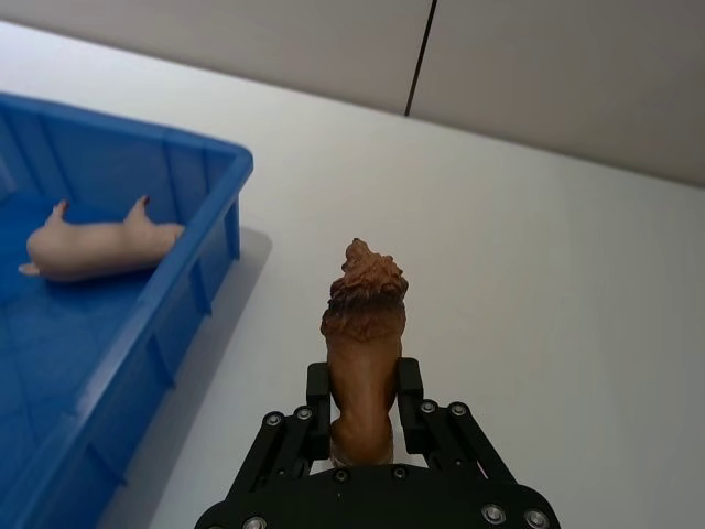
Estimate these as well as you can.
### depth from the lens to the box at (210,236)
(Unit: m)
~0.211 m

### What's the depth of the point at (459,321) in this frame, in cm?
~27.9 cm

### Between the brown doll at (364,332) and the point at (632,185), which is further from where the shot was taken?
the point at (632,185)

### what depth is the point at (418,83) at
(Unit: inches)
~17.4 in

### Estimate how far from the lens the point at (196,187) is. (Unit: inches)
~10.7 in

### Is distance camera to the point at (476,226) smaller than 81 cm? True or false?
true

